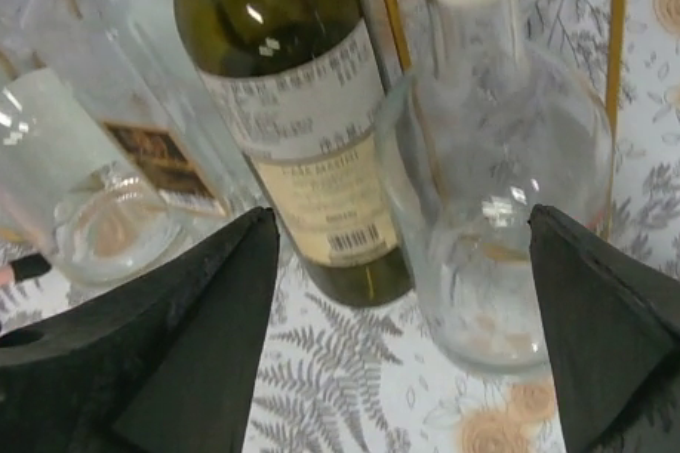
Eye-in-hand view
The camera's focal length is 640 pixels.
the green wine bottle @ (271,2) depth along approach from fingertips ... 10 centimetres
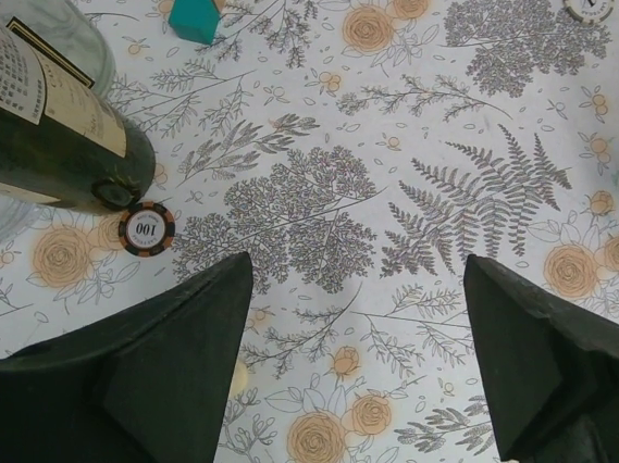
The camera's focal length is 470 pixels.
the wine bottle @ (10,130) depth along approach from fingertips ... 7 centimetres
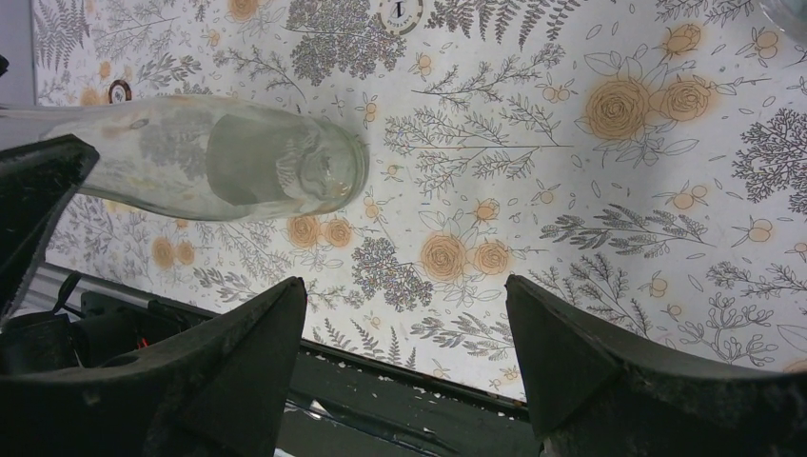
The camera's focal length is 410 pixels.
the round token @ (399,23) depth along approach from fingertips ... 28 centimetres
